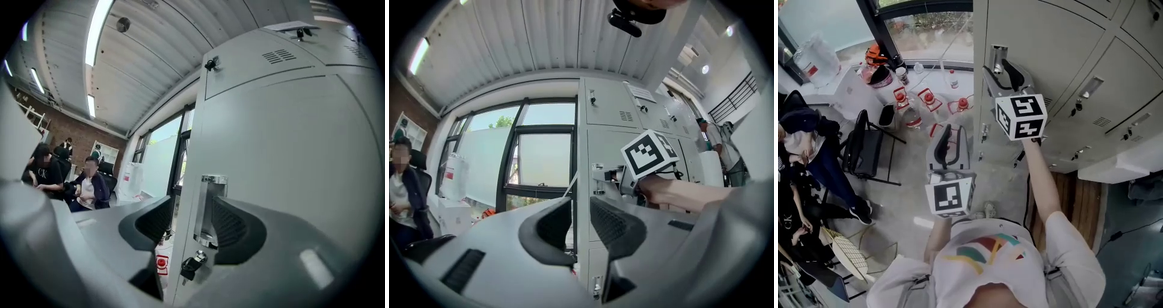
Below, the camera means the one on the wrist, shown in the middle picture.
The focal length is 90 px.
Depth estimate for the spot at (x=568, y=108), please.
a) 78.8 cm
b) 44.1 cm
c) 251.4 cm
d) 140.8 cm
d
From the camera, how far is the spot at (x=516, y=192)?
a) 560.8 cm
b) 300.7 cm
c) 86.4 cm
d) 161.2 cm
c
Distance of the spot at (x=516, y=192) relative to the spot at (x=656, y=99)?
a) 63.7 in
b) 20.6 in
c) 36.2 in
a
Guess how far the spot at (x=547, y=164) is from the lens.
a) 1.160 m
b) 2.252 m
a
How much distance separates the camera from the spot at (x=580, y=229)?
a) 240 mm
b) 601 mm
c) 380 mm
a
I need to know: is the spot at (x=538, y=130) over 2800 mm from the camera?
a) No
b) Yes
a
